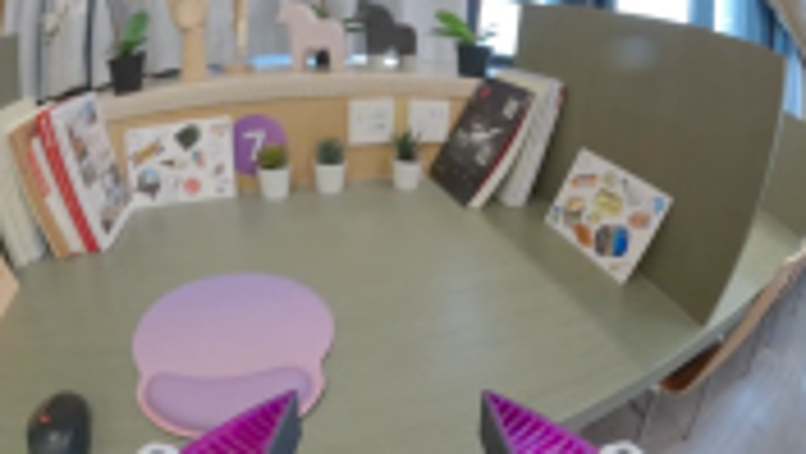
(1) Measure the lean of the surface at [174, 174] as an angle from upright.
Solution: About 10°.
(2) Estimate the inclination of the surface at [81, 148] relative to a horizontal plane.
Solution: About 78°.
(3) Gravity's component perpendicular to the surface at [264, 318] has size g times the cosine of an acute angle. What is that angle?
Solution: About 1°.
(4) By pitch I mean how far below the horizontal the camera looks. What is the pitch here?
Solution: About 28°.
